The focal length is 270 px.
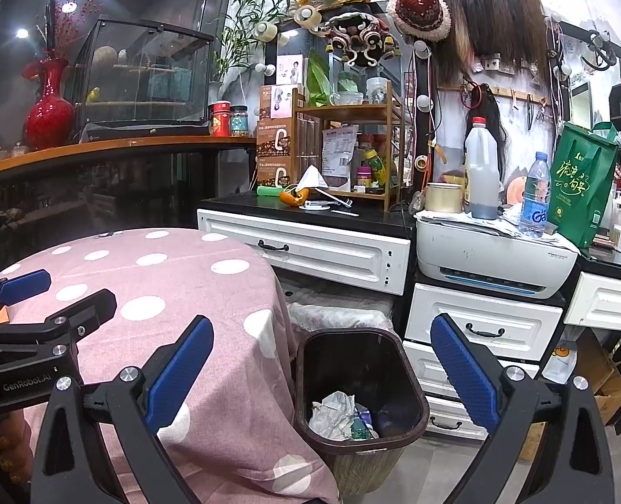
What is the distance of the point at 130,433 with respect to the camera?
0.147 ft

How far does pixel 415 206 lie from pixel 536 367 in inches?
23.28

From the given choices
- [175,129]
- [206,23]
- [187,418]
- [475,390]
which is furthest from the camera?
[206,23]

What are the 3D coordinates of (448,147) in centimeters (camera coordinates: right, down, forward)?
(50.7, -38.5, 85.1)

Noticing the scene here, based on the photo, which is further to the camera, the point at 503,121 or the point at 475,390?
the point at 503,121

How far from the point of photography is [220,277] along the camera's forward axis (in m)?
0.441

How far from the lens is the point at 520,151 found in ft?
2.340

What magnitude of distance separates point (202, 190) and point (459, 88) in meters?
1.399

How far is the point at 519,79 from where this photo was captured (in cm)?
61.3

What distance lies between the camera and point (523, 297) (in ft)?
1.701

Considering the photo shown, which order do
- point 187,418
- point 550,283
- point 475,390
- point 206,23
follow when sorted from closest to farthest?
1. point 475,390
2. point 187,418
3. point 550,283
4. point 206,23

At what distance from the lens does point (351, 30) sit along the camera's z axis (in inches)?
28.55

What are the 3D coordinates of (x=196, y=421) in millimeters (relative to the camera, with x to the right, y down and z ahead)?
(-97, 143, 181)

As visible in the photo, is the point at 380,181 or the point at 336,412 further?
the point at 380,181

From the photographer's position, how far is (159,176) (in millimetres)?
1467

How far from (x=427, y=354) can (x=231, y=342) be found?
59.1 cm

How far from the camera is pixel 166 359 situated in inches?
3.10

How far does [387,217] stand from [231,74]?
1219mm

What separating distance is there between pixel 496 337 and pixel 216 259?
2.311ft

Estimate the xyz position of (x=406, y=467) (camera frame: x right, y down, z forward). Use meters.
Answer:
(0.299, 0.706, 0.630)

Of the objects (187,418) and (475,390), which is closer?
(475,390)

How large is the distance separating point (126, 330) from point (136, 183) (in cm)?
155.2

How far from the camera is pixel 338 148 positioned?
87.9cm
